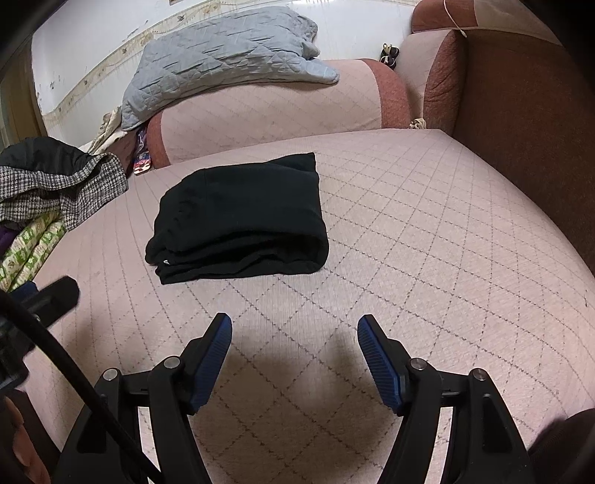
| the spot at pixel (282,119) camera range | 510 mm |
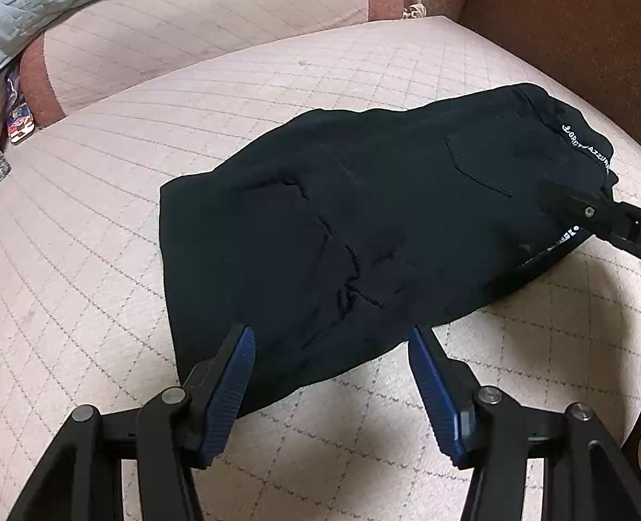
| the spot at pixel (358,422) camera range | 154 mm |
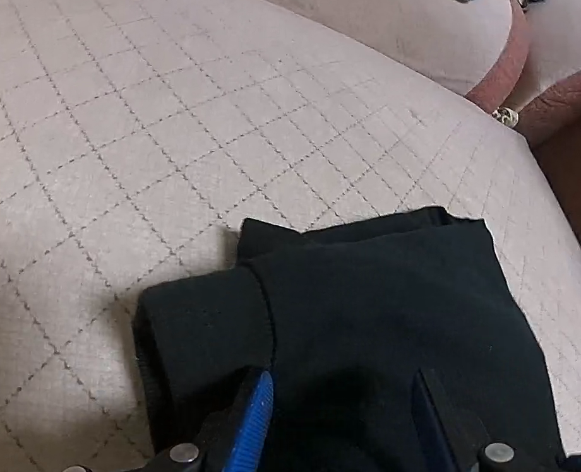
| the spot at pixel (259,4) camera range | 383 mm |
